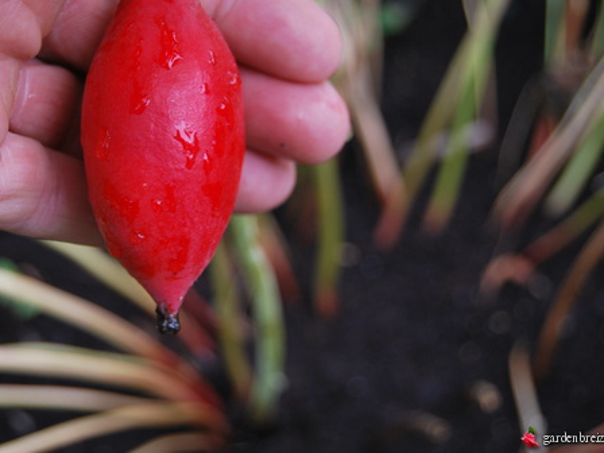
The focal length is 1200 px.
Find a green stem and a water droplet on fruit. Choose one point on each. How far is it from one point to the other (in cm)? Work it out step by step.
Green stem: at (262, 317), depth ≈ 31.2 cm
Water droplet on fruit: at (167, 45), depth ≈ 22.7 cm
Gap in the image plane ≈ 6.7 cm
Depth gap = 31.2 - 22.7 = 8.5 cm
Straight-line distance = √(gap in the image plane² + depth gap²) = √(6.7² + 8.5²) = 10.8 cm
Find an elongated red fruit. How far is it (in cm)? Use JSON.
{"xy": [163, 138], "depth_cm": 22.3}
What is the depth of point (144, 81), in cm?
22.4
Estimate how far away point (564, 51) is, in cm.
38.3
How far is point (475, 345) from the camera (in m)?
0.352
